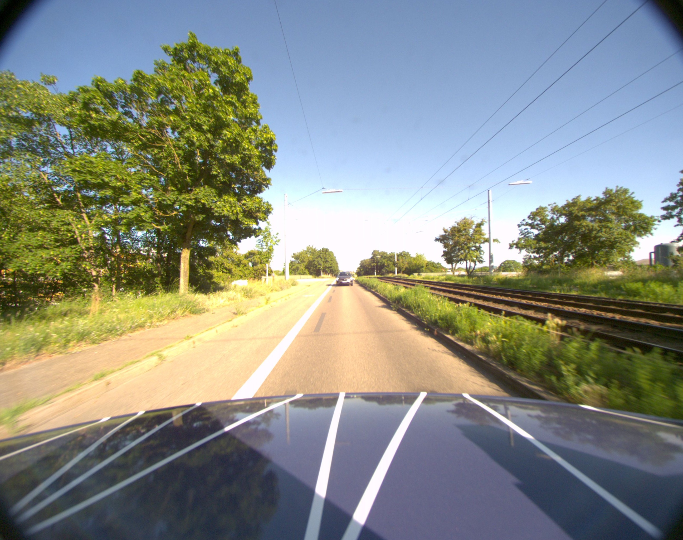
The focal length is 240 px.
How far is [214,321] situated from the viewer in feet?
26.7

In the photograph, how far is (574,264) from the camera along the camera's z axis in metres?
27.4

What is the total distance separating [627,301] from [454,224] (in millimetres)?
32343

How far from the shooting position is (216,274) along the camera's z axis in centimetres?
2590

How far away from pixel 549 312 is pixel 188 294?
514 inches

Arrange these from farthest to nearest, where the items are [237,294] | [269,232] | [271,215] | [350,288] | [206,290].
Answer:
[350,288] → [269,232] → [206,290] → [237,294] → [271,215]

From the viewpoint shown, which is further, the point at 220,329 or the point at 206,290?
the point at 206,290

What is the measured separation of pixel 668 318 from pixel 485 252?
28855mm

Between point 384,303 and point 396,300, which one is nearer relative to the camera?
point 396,300

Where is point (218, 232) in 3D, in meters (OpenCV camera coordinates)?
(-6.10, -1.99, 11.80)

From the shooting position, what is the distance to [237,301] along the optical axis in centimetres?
1225

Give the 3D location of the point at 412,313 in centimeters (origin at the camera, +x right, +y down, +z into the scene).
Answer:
(228, 132, 782)

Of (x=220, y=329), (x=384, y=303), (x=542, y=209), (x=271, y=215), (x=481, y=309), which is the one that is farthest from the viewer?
(x=542, y=209)

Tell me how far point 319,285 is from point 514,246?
84.7 feet

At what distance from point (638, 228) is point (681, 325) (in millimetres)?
25775

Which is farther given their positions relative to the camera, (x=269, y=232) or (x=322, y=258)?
(x=322, y=258)

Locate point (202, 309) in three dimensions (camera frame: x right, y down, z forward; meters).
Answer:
(-5.67, 1.47, 9.67)

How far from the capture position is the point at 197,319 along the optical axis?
8471 millimetres

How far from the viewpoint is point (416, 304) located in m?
8.22

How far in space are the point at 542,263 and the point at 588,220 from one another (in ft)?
25.6

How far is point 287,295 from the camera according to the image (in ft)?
54.2

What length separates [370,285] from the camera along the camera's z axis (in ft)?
65.2

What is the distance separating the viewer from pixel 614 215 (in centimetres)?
2209
